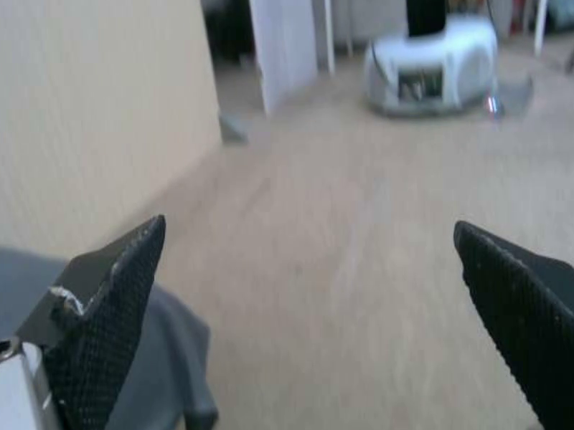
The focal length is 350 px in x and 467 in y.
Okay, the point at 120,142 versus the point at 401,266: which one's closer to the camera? point at 401,266
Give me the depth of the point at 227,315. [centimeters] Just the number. 74.5
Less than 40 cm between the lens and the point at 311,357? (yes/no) No.
